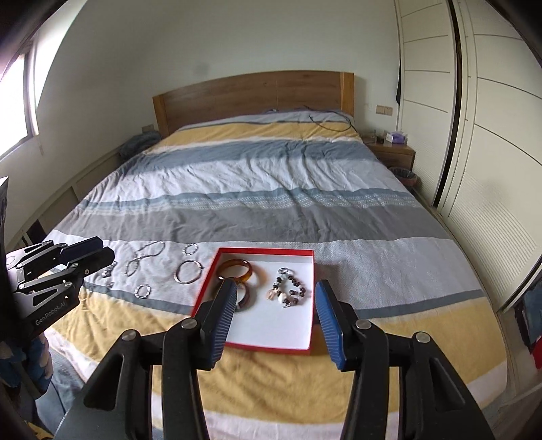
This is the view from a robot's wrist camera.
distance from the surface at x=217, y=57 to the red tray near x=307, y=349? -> 206.9 cm
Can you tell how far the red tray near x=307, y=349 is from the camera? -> 26.8 cm
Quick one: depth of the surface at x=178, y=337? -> 6.6 cm
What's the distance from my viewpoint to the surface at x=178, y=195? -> 72.5 cm
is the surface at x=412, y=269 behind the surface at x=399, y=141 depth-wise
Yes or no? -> no
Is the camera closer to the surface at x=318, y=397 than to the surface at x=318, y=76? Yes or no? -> yes
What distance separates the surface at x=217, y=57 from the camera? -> 130.6 cm
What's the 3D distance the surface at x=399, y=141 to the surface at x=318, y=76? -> 88.9 cm
